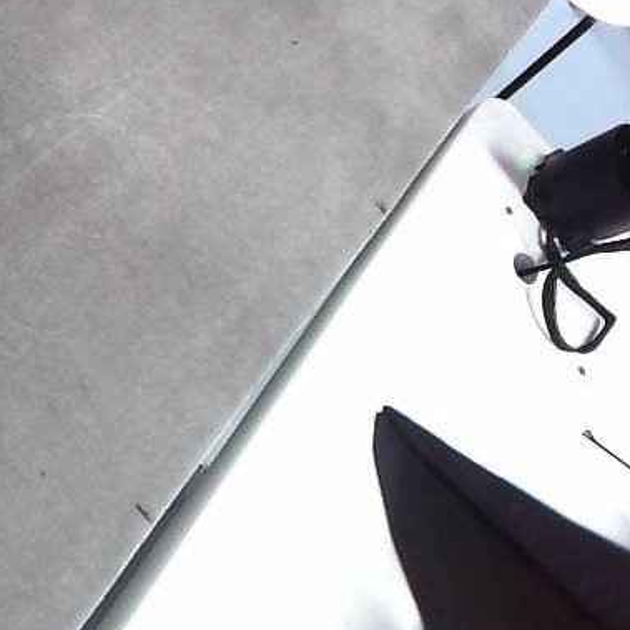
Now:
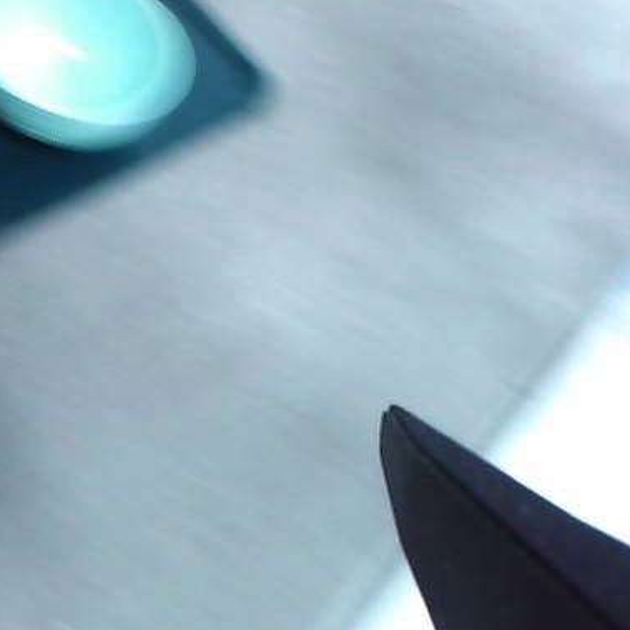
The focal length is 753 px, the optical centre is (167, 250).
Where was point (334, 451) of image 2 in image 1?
[187, 284]
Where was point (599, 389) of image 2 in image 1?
[456, 200]
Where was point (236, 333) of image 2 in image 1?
[73, 153]
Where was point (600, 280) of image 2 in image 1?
[466, 82]
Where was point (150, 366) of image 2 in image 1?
out of view
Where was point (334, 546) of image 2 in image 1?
[186, 387]
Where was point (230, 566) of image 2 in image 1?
[69, 422]
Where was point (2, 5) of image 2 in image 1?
out of view
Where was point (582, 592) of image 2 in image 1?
on the gripper
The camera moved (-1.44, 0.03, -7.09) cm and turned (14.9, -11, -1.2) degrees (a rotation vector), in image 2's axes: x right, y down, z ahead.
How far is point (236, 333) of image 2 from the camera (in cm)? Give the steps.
Match in image 1: (73, 153)
Lens distortion: small
Corrected for the turn = (73, 153) rotated by (-14.9, 11, 1.2) degrees = (219, 350)
Disparity in x = 219 − 236 = -17 px
Pixels from centre = 219 − 167 = 52 px
Depth = (focal length × move right − pixels from centre × move ahead) / disparity = (753 × (-1.44) − 52 × (-7.09)) / (-17) = (-1084.32 − (-368.68)) / (-17) = -715.64 / (-17) = 42.1 cm
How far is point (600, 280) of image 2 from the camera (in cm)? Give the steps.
Match in image 1: (466, 82)
Lens distortion: small
Corrected for the turn = (466, 82) rotated by (-14.9, 11, 1.2) degrees = (642, 283)
Disparity in x = 642 − 600 = 42 px
Pixels from centre = 642 − 167 = 475 px
Depth = (focal length × move right − pixels from centre × move ahead) / disparity = (753 × (-1.44) − 475 × (-7.09)) / 42 = (-1084.32 − (-3367.75)) / 42 = 2283.43 / 42 = 54.4 cm
